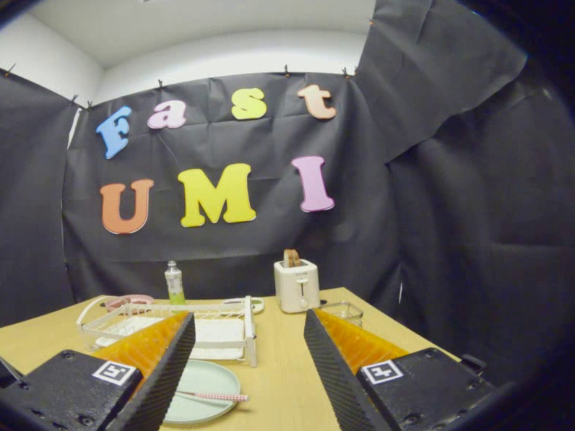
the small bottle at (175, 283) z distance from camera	69cm.
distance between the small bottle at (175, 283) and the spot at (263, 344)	42cm.
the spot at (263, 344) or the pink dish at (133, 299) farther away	The pink dish at (133, 299).
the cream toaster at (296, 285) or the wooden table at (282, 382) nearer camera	The wooden table.
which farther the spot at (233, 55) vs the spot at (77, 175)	The spot at (233, 55).
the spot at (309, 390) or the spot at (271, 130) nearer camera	The spot at (309, 390).
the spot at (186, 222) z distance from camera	96cm.
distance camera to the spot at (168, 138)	100cm.
